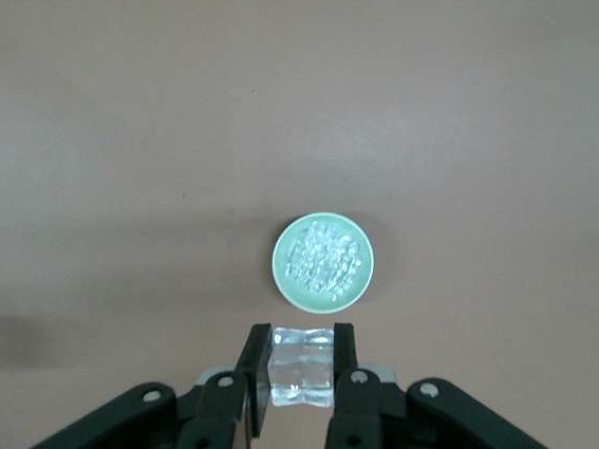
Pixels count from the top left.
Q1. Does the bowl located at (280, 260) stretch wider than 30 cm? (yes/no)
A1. No

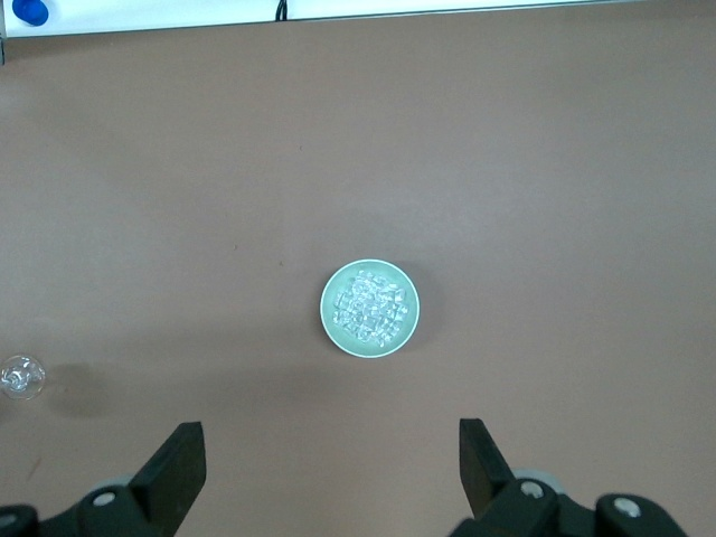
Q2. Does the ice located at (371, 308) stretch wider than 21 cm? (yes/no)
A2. No

